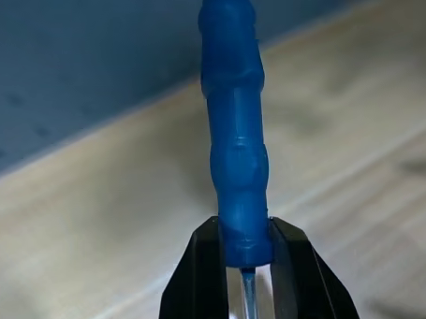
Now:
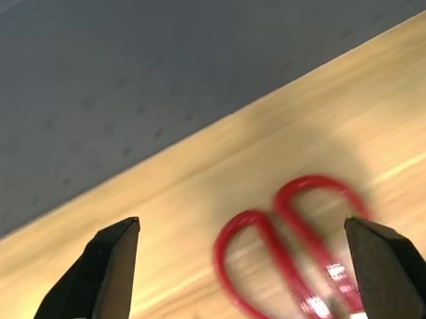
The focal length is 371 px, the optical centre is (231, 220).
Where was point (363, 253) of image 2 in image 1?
on the gripper
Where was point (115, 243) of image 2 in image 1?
on the gripper
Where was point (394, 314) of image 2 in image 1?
on the gripper
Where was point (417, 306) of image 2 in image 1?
on the gripper
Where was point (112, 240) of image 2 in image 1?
on the gripper
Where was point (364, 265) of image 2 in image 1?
on the gripper
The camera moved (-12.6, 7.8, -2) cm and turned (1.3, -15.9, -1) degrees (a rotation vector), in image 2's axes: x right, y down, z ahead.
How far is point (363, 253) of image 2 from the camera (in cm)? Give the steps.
Match in image 1: it moves with the camera, so can't triangulate
Depth by eye ~ 11.7 cm
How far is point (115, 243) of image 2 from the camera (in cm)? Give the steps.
Match in image 1: it moves with the camera, so can't triangulate
Depth by eye ~ 10.1 cm
